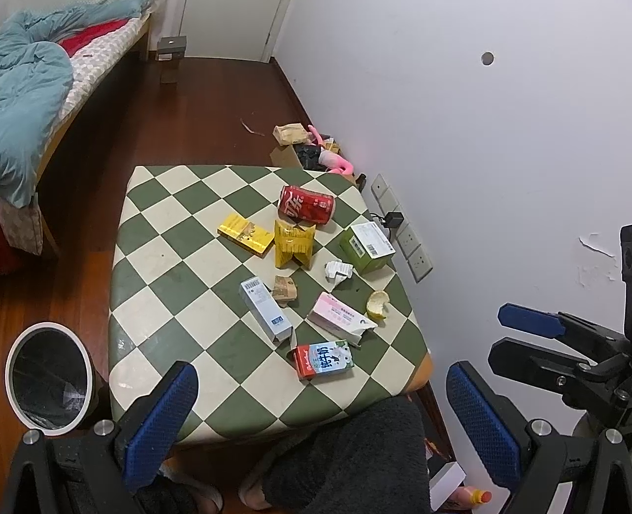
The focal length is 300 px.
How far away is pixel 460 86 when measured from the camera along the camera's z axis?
728mm

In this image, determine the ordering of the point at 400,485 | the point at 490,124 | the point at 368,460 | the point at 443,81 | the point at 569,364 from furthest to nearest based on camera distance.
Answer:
1. the point at 443,81
2. the point at 490,124
3. the point at 368,460
4. the point at 400,485
5. the point at 569,364

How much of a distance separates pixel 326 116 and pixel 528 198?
116.8 centimetres

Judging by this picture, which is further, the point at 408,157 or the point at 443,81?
the point at 408,157

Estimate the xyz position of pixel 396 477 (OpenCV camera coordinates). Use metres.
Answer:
(0.113, 0.306, 0.330)

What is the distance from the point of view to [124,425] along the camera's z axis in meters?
0.066

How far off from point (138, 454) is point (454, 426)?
109.2 centimetres

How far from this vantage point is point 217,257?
0.520m

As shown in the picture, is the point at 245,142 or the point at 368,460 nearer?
the point at 368,460

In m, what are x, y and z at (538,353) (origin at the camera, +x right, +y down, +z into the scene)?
(0.104, 0.043, 0.108)

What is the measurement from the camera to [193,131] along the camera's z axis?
4.577ft

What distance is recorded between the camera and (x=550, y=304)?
549 mm

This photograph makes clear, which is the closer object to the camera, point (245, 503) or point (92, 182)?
point (245, 503)

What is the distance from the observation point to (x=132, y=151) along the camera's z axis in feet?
3.863

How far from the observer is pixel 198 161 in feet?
4.161

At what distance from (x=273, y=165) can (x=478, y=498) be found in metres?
1.532

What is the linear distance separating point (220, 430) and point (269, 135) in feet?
5.012

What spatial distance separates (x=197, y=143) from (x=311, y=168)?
0.626 m

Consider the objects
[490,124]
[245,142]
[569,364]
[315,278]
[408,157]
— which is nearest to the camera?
[569,364]

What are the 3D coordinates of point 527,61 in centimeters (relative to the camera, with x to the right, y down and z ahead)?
(53.3, -51.3, 50.9)

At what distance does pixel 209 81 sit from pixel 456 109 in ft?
5.786

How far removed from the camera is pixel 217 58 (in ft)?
6.945

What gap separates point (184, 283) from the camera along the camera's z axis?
46.9cm
